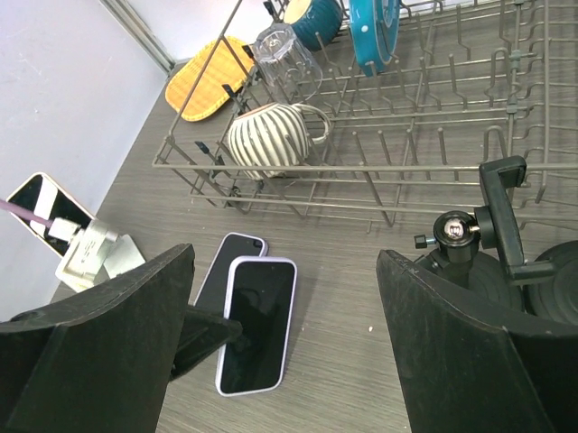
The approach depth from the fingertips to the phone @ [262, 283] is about 117 millimeters.
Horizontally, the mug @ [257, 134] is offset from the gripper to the left.
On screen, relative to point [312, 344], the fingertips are higher.
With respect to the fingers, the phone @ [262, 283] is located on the left.
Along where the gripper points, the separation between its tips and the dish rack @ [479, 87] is 345 millimeters.
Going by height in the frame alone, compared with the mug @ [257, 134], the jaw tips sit lower.
